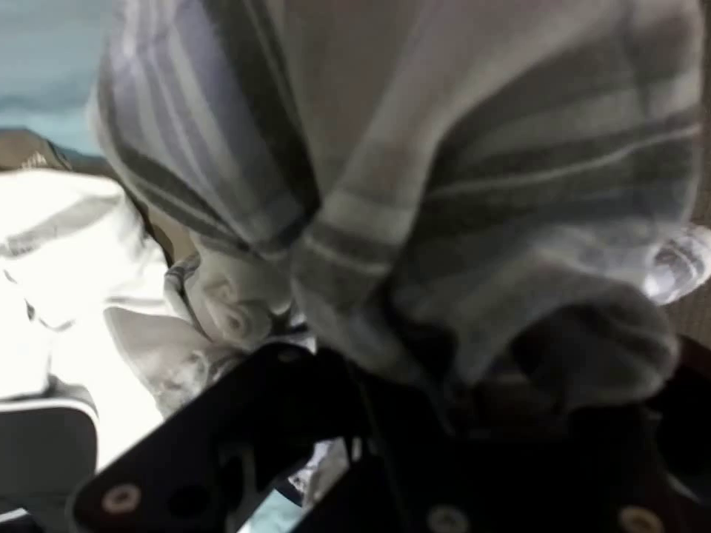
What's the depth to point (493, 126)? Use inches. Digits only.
3.7

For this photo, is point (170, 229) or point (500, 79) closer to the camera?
point (500, 79)

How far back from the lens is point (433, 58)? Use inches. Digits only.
3.6

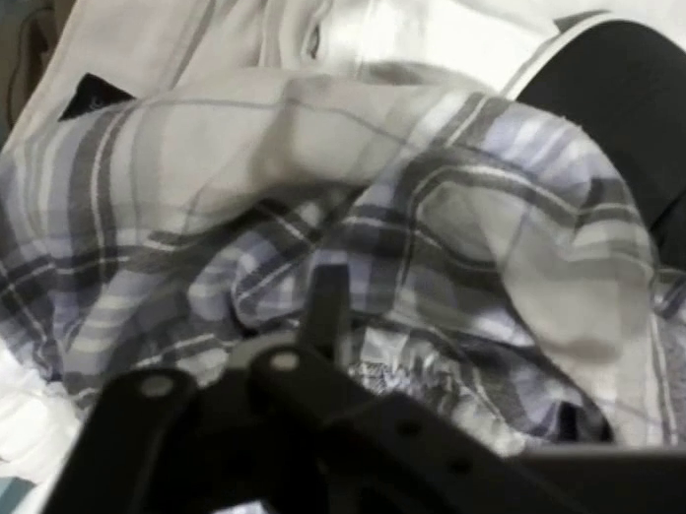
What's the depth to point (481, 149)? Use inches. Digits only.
7.7

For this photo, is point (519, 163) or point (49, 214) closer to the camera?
point (519, 163)

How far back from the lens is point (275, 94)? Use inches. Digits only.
8.4

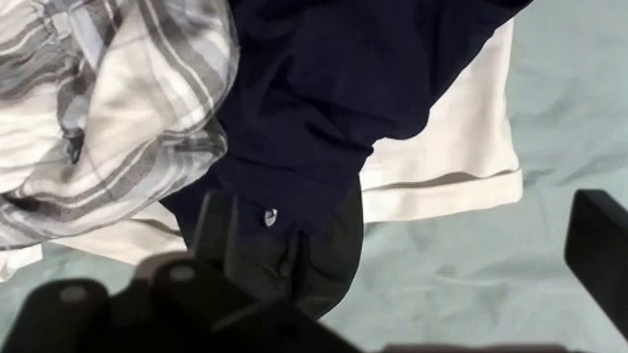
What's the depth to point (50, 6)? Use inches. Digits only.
10.5

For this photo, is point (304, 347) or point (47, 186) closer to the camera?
point (304, 347)

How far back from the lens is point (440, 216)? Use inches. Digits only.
20.5

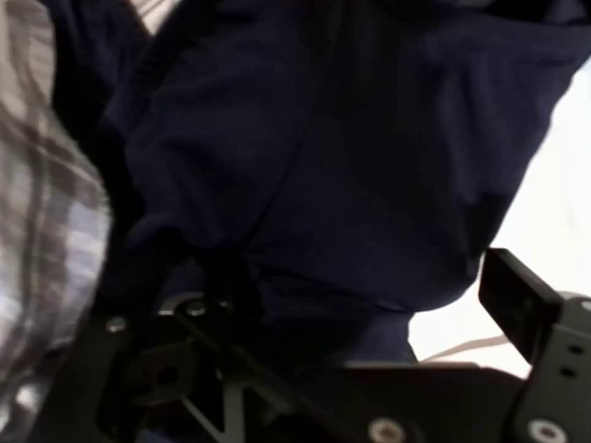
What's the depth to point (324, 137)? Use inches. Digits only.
6.2

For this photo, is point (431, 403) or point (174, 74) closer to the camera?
point (431, 403)

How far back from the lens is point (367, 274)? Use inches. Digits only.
6.6

